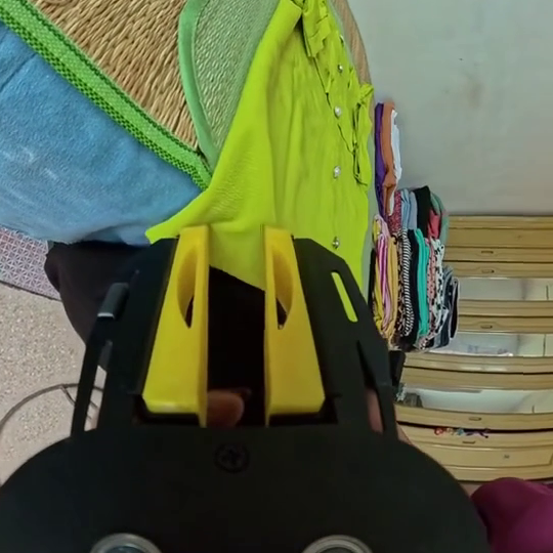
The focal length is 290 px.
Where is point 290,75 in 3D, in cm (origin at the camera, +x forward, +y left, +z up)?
(39.5, -3.3, 32.2)

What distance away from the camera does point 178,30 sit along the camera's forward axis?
17.6 cm

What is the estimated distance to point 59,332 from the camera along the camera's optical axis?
0.790m

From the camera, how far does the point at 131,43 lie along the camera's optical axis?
0.142 metres

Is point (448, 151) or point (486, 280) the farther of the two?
point (486, 280)

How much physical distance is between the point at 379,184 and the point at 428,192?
0.915m

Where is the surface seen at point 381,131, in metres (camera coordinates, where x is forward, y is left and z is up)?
(1.426, -0.608, 0.778)

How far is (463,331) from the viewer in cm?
224.4

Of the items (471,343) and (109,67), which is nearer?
(109,67)

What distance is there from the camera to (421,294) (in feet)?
3.775

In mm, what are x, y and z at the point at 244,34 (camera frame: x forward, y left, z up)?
(265, 29, 287)

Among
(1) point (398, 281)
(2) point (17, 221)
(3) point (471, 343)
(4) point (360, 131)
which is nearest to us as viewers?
(2) point (17, 221)

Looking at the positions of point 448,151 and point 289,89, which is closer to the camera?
point 289,89

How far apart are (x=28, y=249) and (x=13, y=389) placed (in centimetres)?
46.5

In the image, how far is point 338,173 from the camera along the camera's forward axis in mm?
653

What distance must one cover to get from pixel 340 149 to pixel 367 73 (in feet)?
2.744

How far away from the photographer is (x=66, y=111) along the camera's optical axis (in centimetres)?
12.9

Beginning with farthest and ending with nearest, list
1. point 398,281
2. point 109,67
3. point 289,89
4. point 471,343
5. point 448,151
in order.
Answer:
point 471,343, point 448,151, point 398,281, point 289,89, point 109,67

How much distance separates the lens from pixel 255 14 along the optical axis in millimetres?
288

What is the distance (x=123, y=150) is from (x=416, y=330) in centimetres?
122.5

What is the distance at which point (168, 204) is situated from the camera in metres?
0.234

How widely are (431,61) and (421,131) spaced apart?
55.1 centimetres

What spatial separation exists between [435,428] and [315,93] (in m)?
2.650
